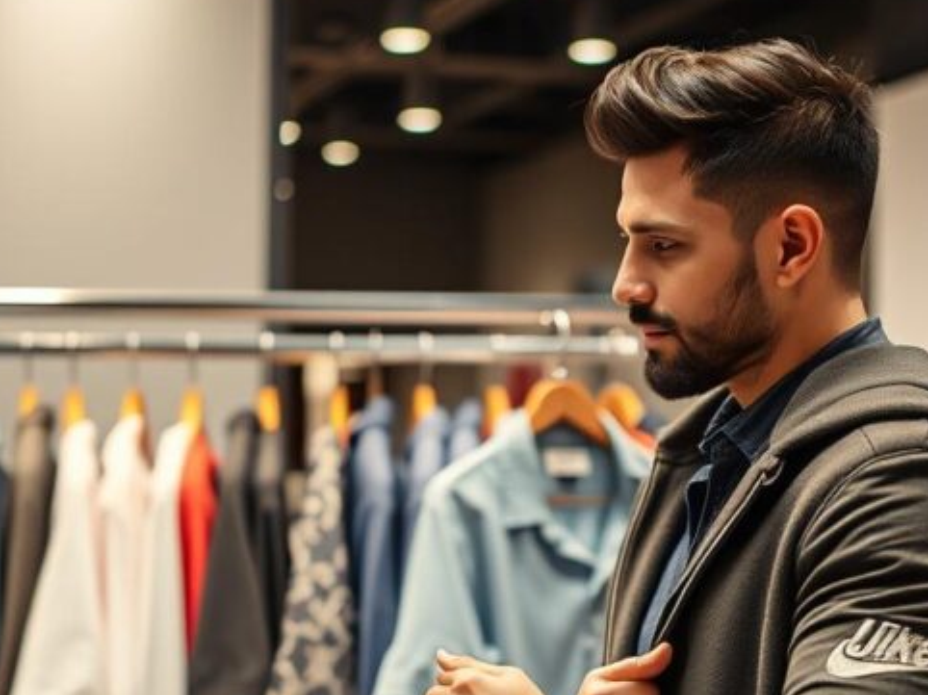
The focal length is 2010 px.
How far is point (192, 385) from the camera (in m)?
3.139
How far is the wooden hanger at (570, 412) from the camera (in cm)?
294.1
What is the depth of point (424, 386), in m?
3.143
